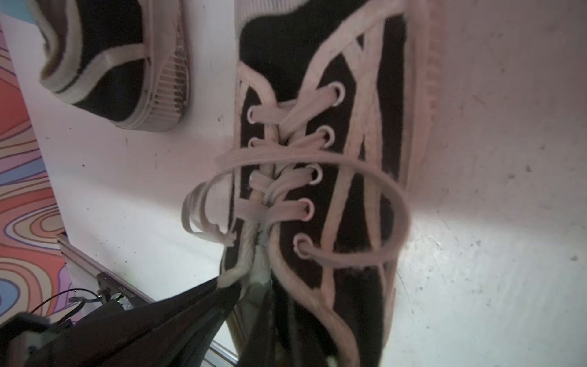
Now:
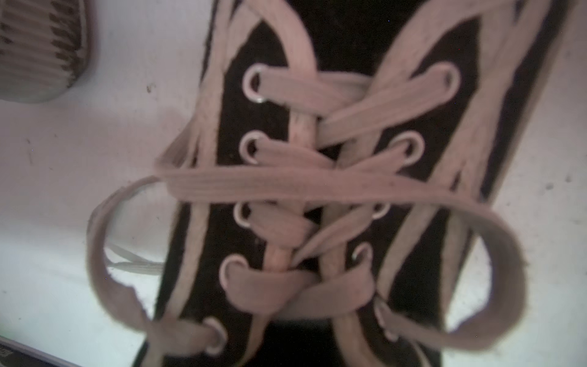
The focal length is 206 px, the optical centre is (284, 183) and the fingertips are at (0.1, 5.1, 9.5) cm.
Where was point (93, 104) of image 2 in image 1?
[190, 130]
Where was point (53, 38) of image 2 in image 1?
[174, 97]
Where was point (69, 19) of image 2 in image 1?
[181, 85]
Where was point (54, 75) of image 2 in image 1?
[173, 116]
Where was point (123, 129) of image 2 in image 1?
[205, 144]
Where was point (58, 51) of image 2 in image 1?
[176, 103]
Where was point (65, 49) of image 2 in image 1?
[179, 101]
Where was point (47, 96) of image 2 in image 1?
[167, 128]
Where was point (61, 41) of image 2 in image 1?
[177, 97]
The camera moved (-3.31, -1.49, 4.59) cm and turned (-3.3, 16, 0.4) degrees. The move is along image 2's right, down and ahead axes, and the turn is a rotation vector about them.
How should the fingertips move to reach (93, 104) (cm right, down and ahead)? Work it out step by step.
In image 1: (190, 130)
Lens distortion: small, but non-square pixels can throw off triangulation
Depth ≈ 11.8 cm
Right of the camera ≈ -10.9 cm
Down from the camera ≈ -4.2 cm
From the fingertips = (right, down, depth) − fingertips = (-10.9, -4.2, 11.8) − (0.1, 5.1, 9.5) = (-11.0, -9.3, 2.3) cm
Between the fingers? no
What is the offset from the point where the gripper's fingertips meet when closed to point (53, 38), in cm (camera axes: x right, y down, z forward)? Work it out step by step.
In image 1: (174, 97)
Lens distortion: small, but non-square pixels can throw off triangulation
Depth ≈ 9.8 cm
Right of the camera ≈ -11.0 cm
Down from the camera ≈ -6.5 cm
From the fingertips = (right, down, depth) − fingertips = (-11.0, -6.5, 9.8) − (0.1, 5.1, 9.5) = (-11.1, -11.6, 0.3) cm
Between the fingers? no
